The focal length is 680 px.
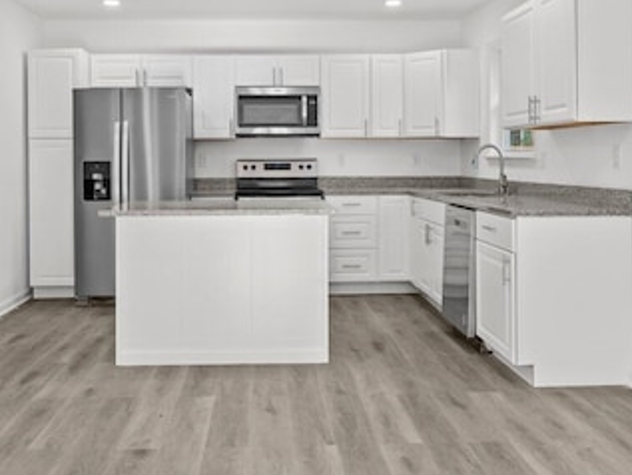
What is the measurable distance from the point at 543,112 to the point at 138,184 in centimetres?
314

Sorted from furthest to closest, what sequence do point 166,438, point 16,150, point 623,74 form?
1. point 16,150
2. point 623,74
3. point 166,438

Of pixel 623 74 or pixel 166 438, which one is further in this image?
pixel 623 74

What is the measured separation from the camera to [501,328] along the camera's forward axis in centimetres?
385

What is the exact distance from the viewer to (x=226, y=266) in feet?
13.0

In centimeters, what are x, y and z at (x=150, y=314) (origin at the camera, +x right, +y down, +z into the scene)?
(-95, 43, 395)

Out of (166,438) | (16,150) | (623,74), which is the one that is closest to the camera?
(166,438)

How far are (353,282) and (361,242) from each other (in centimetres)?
37

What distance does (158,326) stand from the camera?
3958 millimetres

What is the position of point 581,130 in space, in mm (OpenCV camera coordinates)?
(1578, -645, 4098)

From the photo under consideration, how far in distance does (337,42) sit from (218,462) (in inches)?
177

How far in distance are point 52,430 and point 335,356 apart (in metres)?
1.74

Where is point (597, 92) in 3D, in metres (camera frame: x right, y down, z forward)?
(1.44, -0.75, 3.50)

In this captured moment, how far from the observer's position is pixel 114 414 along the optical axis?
10.5 feet

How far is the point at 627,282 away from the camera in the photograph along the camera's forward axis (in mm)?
3660

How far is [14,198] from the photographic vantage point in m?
5.35

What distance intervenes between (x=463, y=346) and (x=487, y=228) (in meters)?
0.86

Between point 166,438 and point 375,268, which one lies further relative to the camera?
point 375,268

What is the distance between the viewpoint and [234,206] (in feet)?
12.8

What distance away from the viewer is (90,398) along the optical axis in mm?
3418

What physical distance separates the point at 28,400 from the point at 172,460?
3.50 feet

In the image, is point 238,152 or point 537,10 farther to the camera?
point 238,152

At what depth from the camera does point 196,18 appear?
19.8 feet
